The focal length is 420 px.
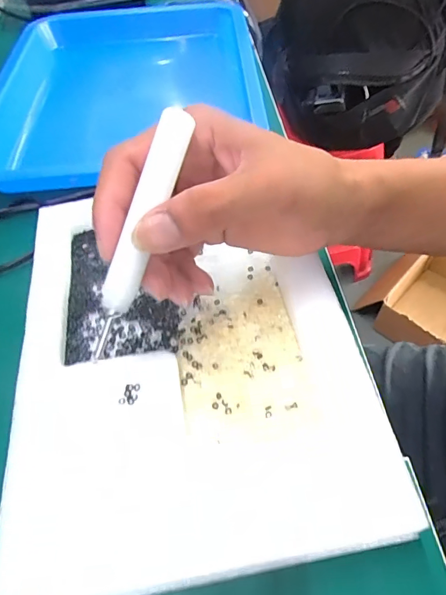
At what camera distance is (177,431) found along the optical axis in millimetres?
212

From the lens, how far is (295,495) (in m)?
0.199

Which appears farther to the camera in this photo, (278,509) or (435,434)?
(435,434)

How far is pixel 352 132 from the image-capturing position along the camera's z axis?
75.1cm

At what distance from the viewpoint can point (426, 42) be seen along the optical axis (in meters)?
0.676

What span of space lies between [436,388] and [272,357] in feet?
0.954

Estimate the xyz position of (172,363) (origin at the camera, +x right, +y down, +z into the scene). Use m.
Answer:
(-0.027, 0.036, 0.230)

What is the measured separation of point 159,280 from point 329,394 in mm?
110

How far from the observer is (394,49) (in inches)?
26.80

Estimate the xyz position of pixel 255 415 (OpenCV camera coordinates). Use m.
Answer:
(0.017, 0.063, 0.226)

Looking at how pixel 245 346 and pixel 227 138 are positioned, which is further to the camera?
pixel 245 346

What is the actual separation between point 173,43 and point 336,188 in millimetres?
451

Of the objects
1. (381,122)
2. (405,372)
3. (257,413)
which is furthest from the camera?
(381,122)

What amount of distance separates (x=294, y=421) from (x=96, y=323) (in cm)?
13.7

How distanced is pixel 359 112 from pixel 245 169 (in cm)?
64.0

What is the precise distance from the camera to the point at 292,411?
0.226 metres

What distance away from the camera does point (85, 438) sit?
213 millimetres

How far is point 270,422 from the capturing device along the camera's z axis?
0.224 meters

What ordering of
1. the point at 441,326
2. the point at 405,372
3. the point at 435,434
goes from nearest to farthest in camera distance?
the point at 435,434
the point at 405,372
the point at 441,326

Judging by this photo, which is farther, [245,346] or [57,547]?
[245,346]

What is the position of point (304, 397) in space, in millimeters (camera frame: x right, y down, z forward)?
(44, 55, 230)

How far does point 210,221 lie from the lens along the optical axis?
0.180 m
